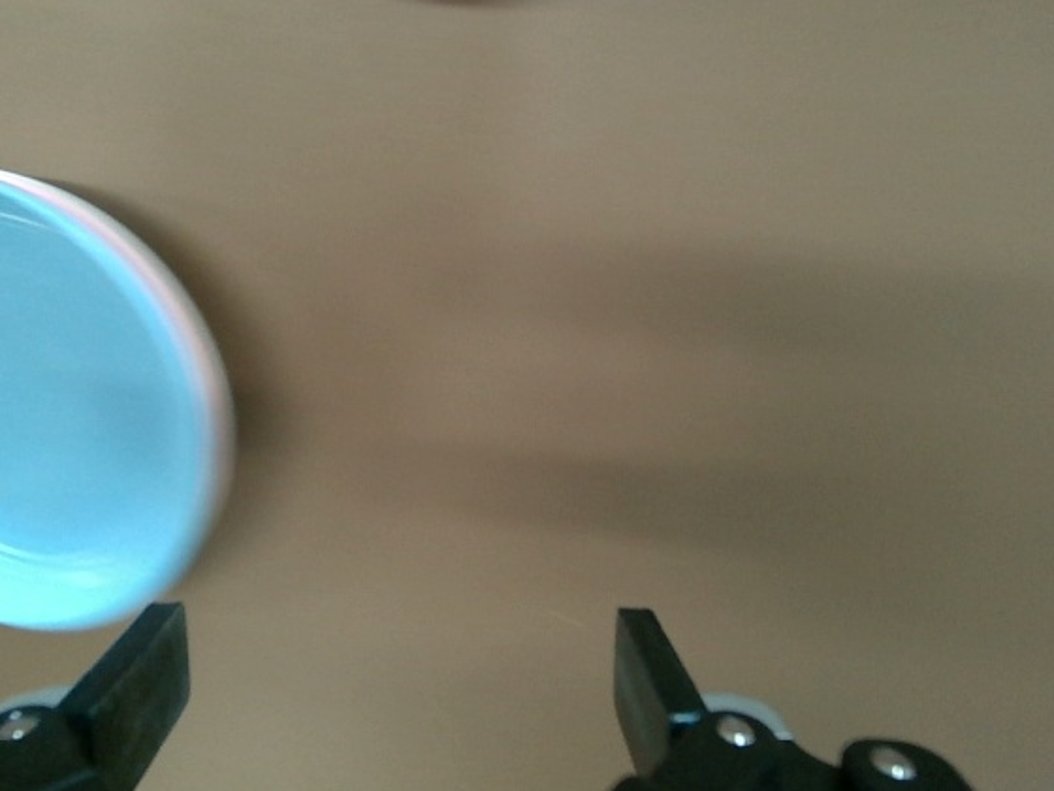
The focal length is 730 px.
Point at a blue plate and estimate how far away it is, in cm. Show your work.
Pixel: (40, 396)
Edges: (41, 183), (41, 628)
Apparent size = 628 - 183 = 445 px
Actual size ≈ 18.8 cm
Distance = focal length * actual size / apparent size = 730 * 18.8 / 445 = 30.8 cm
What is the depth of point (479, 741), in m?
0.356
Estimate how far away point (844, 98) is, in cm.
25.8
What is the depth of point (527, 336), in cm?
29.5
